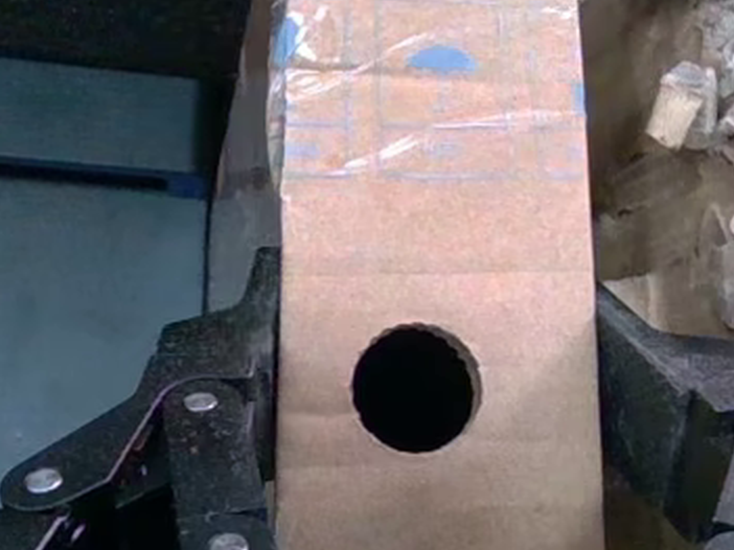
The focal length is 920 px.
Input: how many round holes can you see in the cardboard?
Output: just one
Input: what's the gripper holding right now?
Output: it's holding a brown cardboard box between its jaws.
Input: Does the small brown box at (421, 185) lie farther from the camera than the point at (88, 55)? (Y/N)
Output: N
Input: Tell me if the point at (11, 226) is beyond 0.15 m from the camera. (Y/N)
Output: Y
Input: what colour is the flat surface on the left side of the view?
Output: dull grey-blue
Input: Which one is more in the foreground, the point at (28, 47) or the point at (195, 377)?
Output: the point at (195, 377)
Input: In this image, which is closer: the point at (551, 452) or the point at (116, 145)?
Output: the point at (551, 452)
